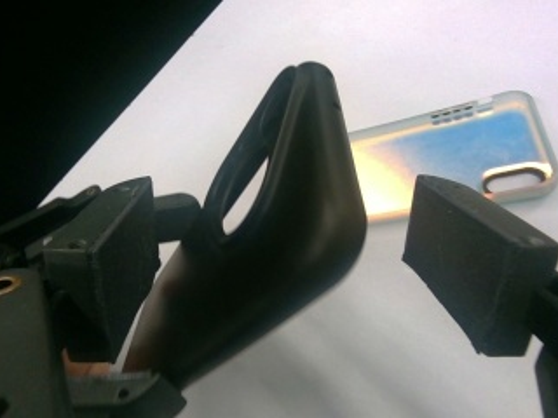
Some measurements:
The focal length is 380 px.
Q: Relative to the camera, is the phone at pixel (445, 157) nearer than the surface at (53, 328)?
A: no
Q: Looking from the camera, how much further away is the surface at (382, 122) than the surface at (183, 227)? Measure in m. Digits only.
A: 0.110
Q: Figure out whether the surface at (96, 229) or the surface at (482, 377) is nearer the camera.
A: surface at (96, 229)
Q: Is the surface at (194, 68) more in the foreground than the surface at (81, 338)?
A: no
Q: Measure how far the surface at (81, 338) and the phone at pixel (445, 157) are from each other. Measure in m. Digits only.
A: 0.233
Q: Judging from the image, how far is the surface at (194, 68) from the surface at (183, 227)? Measure in m. Digits only.
A: 0.335
